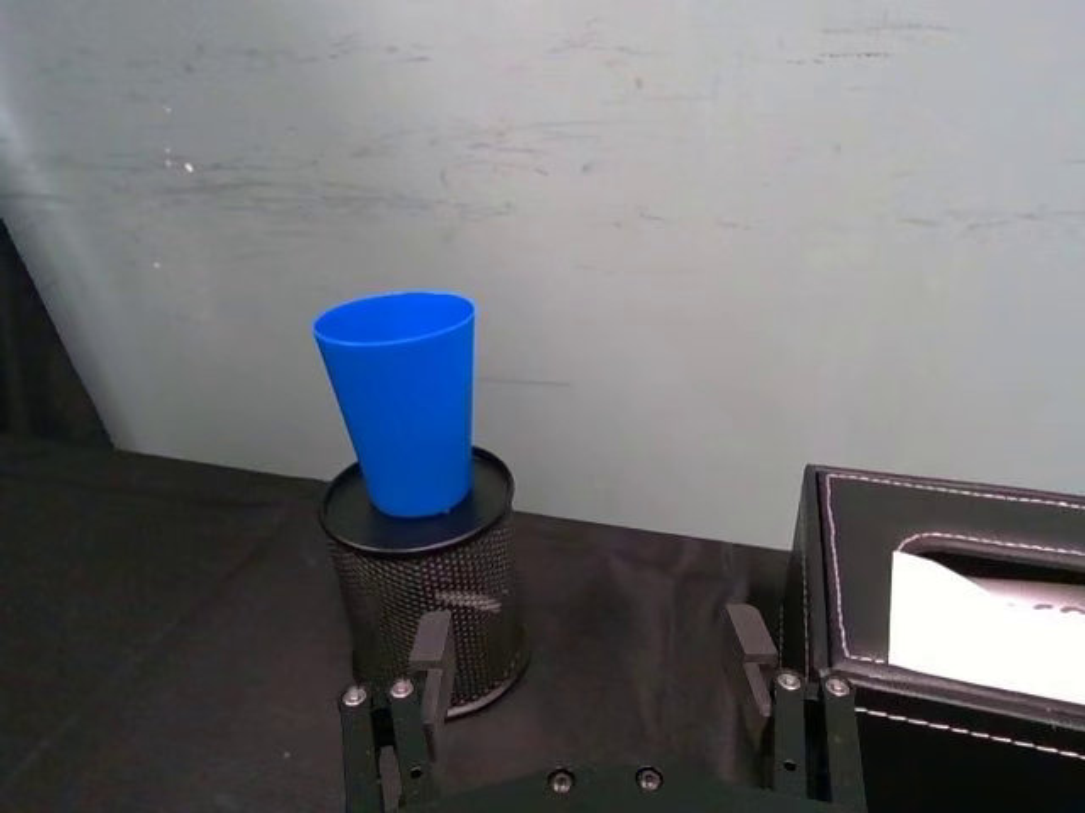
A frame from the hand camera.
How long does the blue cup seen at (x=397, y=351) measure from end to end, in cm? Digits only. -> 9.4
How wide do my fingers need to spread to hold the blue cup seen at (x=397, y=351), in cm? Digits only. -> 5.0
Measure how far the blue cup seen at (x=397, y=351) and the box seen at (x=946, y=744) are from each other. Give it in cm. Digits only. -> 21.0
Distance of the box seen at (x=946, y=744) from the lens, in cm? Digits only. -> 19.4
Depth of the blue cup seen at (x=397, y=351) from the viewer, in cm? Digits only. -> 23.4
